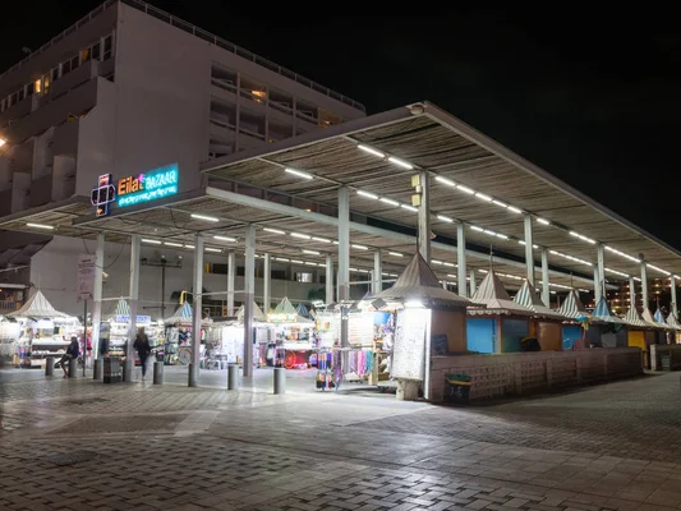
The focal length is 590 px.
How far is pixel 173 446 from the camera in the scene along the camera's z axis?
9.02 metres

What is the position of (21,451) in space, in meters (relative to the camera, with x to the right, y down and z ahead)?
(-4.62, 2.84, 8.60)

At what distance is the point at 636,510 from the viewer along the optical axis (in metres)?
5.53

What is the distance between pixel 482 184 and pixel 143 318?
65.7 ft

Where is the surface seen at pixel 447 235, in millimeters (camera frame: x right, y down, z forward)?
(5659, -1043, 31059)

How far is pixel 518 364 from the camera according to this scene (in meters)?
16.9

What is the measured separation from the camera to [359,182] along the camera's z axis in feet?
67.5

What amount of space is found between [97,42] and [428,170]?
109 ft

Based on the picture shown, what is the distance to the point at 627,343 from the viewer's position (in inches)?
1290

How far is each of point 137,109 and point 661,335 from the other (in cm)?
3767

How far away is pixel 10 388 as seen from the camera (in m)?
17.8

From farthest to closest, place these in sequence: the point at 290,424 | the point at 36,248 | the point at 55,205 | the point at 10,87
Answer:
the point at 10,87
the point at 36,248
the point at 55,205
the point at 290,424

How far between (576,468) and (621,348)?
1970 centimetres

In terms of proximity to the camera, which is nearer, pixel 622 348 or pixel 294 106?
pixel 622 348

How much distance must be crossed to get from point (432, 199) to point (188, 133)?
27311mm

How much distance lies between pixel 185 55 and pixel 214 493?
43.4 m

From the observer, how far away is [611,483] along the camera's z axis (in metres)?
6.51

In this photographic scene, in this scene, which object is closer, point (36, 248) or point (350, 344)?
point (350, 344)

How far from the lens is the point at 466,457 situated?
7980 mm

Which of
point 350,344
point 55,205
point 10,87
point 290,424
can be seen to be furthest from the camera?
point 10,87

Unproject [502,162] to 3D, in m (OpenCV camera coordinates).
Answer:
(4.95, -2.82, 17.94)

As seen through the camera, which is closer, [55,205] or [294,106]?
[55,205]

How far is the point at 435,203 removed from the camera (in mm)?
23254
